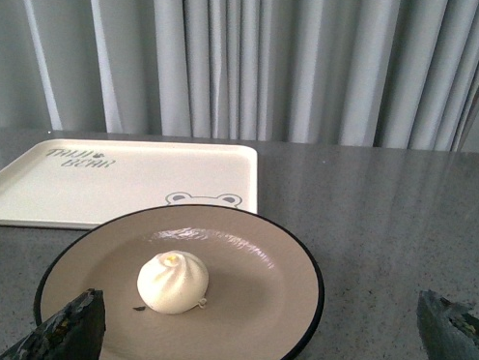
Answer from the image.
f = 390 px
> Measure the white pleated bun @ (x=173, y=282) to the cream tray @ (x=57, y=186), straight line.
That's roughly 332 millimetres.
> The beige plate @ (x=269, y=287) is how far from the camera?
326 millimetres.
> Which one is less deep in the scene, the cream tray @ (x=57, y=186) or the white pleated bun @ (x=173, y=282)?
Going with the white pleated bun.
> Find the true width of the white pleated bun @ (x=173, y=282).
56 millimetres, roughly.
